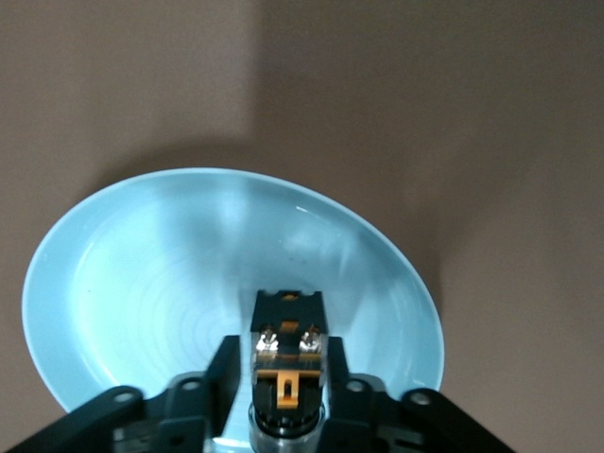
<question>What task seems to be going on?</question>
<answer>The robot seems to be picking up a small part from a dish or placing it there.</answer>
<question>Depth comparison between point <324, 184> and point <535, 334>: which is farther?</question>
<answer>point <535, 334></answer>
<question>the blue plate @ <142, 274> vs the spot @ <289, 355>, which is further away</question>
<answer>the blue plate</answer>
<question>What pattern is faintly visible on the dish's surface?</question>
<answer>Faint concentric rings</answer>
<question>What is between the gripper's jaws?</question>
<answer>A small black part with orange and metal pieces</answer>
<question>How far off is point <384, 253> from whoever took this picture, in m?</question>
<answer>0.141 m</answer>
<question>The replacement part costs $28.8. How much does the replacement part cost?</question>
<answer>$28.8</answer>
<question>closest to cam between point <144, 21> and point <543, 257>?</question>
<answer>point <144, 21></answer>
